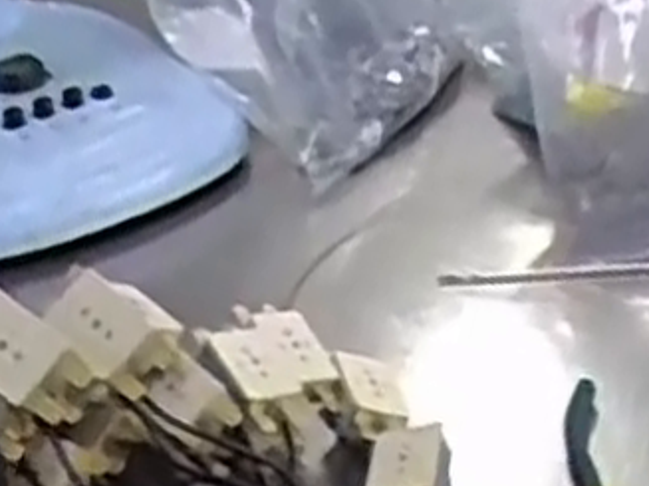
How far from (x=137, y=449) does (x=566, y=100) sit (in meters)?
0.348

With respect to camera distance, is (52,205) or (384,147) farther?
(384,147)

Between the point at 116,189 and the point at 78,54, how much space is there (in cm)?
15.3

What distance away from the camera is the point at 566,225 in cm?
73.4

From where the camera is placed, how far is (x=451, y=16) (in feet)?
3.028

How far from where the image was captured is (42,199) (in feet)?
2.386

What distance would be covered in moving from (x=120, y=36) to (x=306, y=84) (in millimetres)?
140

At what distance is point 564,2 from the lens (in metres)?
0.799

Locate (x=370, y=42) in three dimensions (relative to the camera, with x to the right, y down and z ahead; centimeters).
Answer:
(2.8, -12.5, 89.7)

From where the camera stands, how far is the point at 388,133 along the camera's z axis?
0.854 meters

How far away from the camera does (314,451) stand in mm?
612

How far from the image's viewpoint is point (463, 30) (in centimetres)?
92.9

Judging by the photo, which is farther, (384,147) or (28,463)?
(384,147)

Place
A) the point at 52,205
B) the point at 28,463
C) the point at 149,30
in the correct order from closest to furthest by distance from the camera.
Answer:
the point at 28,463, the point at 52,205, the point at 149,30

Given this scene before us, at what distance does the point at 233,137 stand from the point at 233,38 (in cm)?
8.7

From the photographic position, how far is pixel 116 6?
91.2 cm

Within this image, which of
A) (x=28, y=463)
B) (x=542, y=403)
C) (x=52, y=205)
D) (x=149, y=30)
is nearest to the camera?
(x=28, y=463)

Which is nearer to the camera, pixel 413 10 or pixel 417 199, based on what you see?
pixel 417 199

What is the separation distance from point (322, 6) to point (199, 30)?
3.05 inches

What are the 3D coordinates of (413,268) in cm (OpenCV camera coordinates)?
(4.5, 1.3, 72.6)

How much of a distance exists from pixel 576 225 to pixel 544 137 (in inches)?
3.04

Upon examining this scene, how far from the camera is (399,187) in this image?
795mm

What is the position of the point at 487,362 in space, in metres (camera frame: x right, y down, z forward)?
(0.086, 0.063, 0.771)
